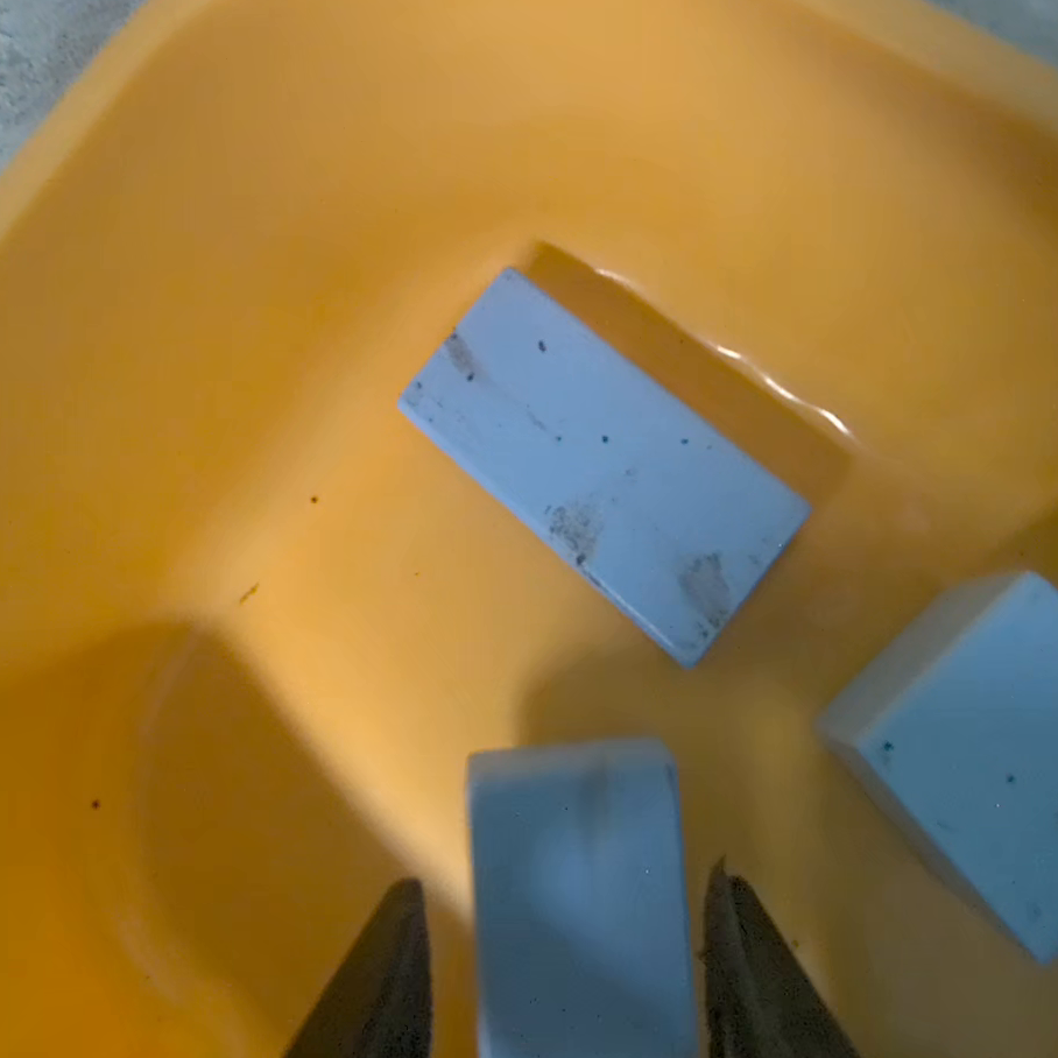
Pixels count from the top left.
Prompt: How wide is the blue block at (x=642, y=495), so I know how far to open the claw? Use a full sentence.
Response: The span of the blue block at (x=642, y=495) from edge to edge is 27 millimetres.

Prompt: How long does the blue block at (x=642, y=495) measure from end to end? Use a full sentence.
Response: The length of the blue block at (x=642, y=495) is about 56 millimetres.

